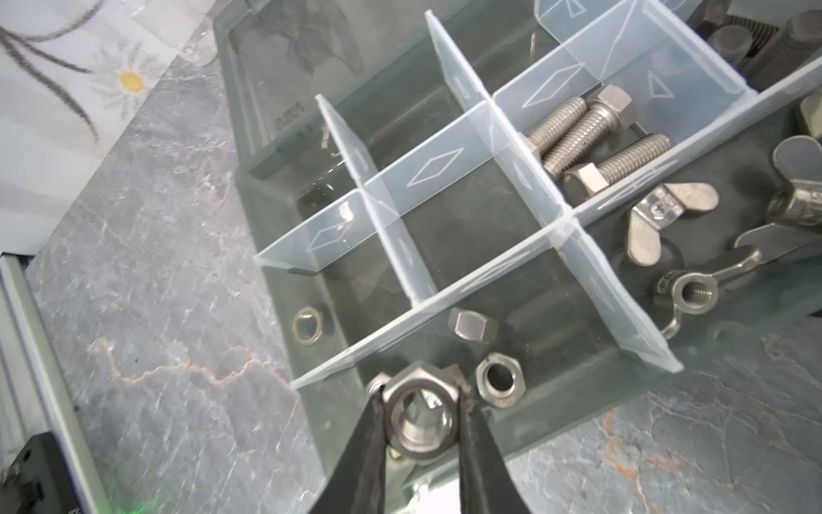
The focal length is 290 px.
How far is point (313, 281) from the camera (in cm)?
20.0
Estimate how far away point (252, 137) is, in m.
0.255
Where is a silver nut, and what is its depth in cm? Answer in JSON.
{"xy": [501, 381], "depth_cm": 15.9}
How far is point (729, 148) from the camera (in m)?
0.151
